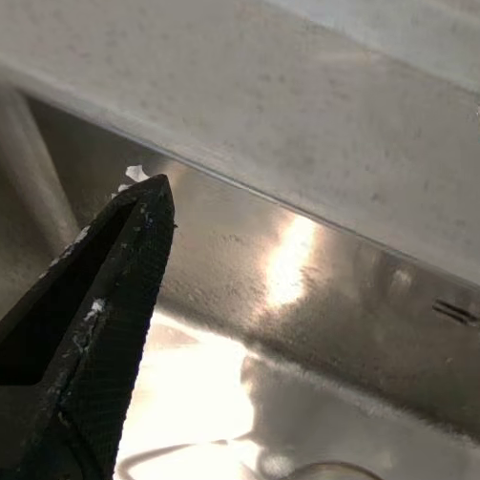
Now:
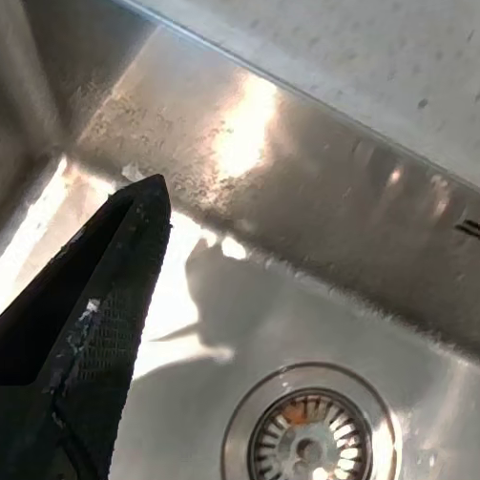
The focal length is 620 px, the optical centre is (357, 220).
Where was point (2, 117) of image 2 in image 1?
[30, 242]
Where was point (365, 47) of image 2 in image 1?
[322, 153]
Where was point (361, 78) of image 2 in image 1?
[319, 179]
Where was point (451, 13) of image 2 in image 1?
[397, 119]
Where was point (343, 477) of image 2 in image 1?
out of view
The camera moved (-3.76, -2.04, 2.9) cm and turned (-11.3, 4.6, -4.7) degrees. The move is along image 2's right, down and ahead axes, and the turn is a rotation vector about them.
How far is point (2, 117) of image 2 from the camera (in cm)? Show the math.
Match in image 1: (30, 242)
Lens distortion: small
Corrected for the turn = (30, 242) rotated by (11.3, -4.6, 4.7) degrees = (-39, 86)
Disparity in x = -39 - 2 = -41 px
Pixels from centre = -39 - 357 = -396 px
Depth = (focal length * move right - pixels from centre * move ahead) / disparity = (620 * (-3.76) - (-396) * 2.9) / (-41) = (-2331.2 - (-1148.4)) / (-41) = -1182.8 / (-41) = 28.8 cm
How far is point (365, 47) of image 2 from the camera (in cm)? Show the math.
Match in image 1: (322, 153)
Lens distortion: small
Corrected for the turn = (322, 153) rotated by (11.3, -4.6, 4.7) degrees = (280, 19)
Disparity in x = 280 - 365 = -85 px
Pixels from centre = 280 - 357 = -77 px
Depth = (focal length * move right - pixels from centre * move ahead) / disparity = (620 * (-3.76) - (-77) * 2.9) / (-85) = (-2331.2 - (-223.3)) / (-85) = -2107.9 / (-85) = 24.8 cm
